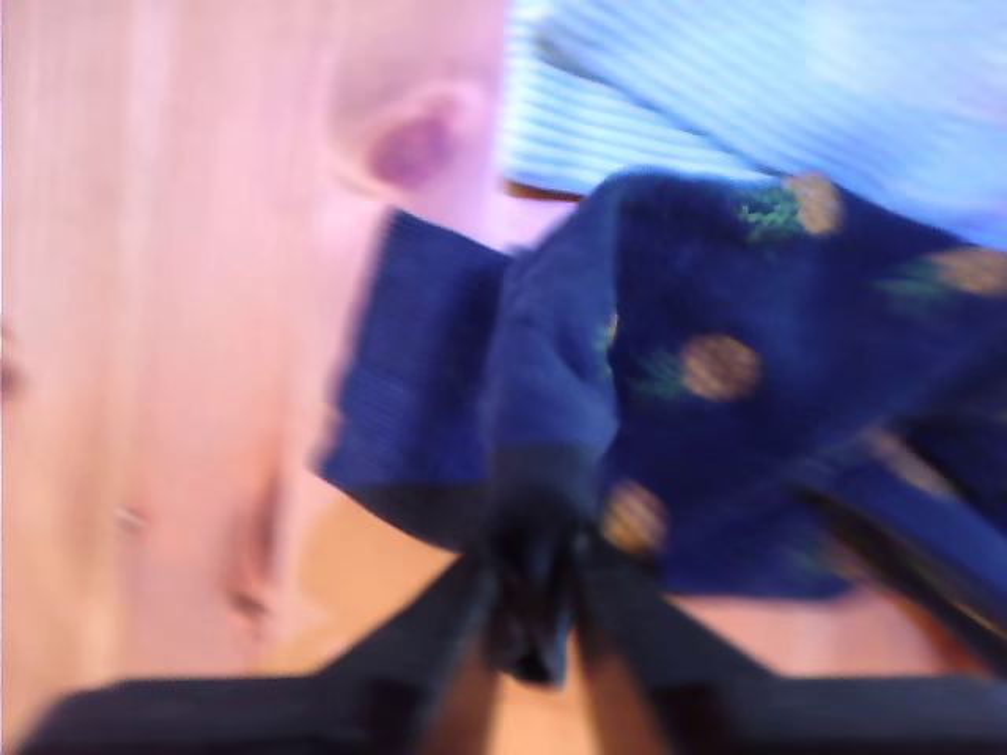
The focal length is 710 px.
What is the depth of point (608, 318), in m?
0.14
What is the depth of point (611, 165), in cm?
19.7
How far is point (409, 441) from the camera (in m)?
0.20
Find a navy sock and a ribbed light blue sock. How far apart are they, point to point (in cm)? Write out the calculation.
Navy sock: at (724, 379), depth ≈ 16.7 cm
Ribbed light blue sock: at (757, 79), depth ≈ 18.1 cm
Offset across the image ≈ 7.7 cm
Depth offset = 18.1 − 16.7 = 1.4 cm
Straight-line distance = √(offset across the image² + depth offset²) = √(7.7² + 1.4²) = 7.8 cm
